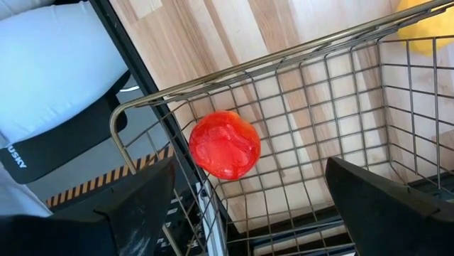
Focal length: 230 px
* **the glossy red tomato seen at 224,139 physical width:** 0.075 meters
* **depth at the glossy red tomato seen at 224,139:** 0.234 meters
